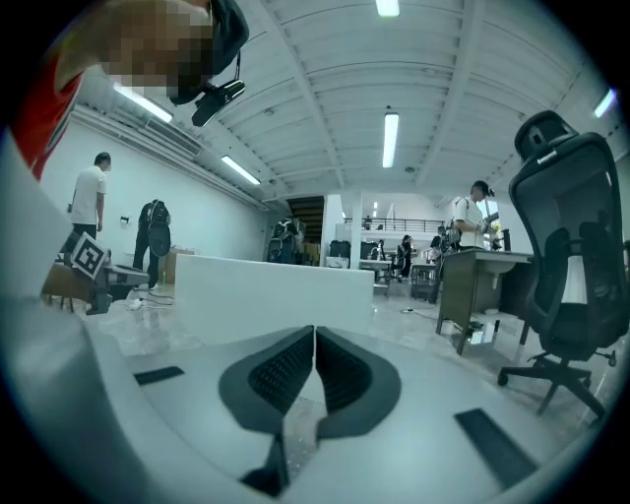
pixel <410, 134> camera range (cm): 193.6
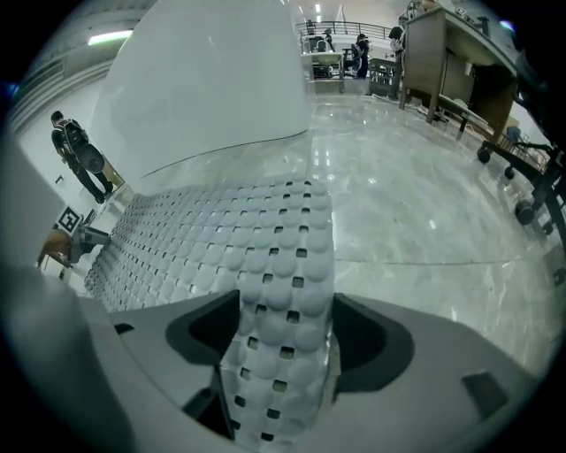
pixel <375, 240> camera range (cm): 13.3
